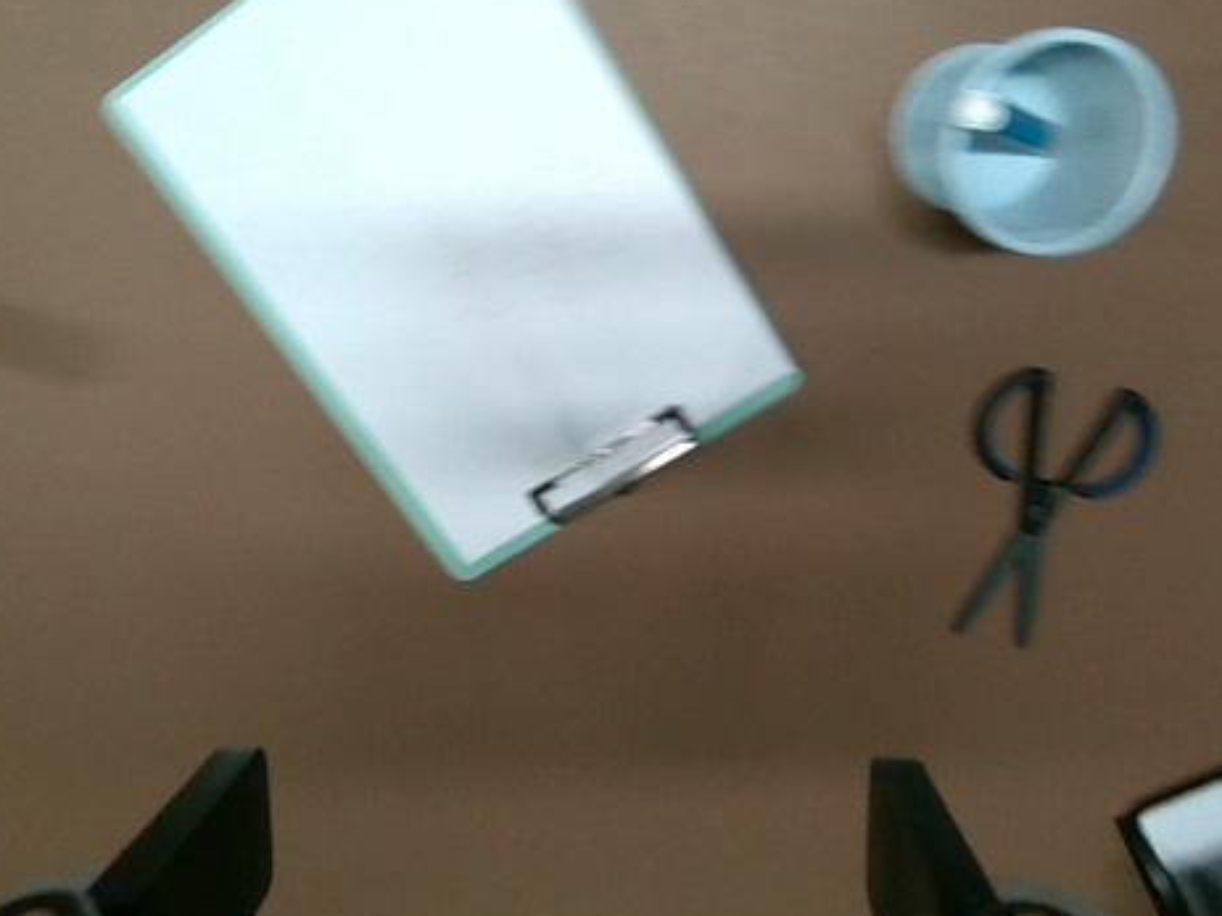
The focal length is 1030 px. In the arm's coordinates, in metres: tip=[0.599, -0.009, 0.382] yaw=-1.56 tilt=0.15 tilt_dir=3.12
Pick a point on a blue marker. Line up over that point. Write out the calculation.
Blue marker: at (1017, 130)
Going straight down, the gripper lands at: (619, 335)
Gap right in the image: about 0.187 m
Gap up in the image: about 0.101 m
Image right, in the arm's axes = (cos(yaw), sin(yaw)) = (cos(-1.56), sin(-1.56)) = (0.011, -1.000)
Image up, in the arm's axes = (-sin(yaw), cos(yaw)) = (1.000, 0.011)
Move = gap right * image right + gap up * image up = 0.187 * (0.011, -1.000) + 0.101 * (1.000, 0.011) = (0.103, -0.186) m
New position = tip + move = (0.599, -0.009) + (0.103, -0.186) = (0.702, -0.195) m
Distance to move = sqrt(0.103^2 + (-0.186)^2) = 0.213 m
Already lined up (within 0.02 m)? 0.213 >= 0.02, so no
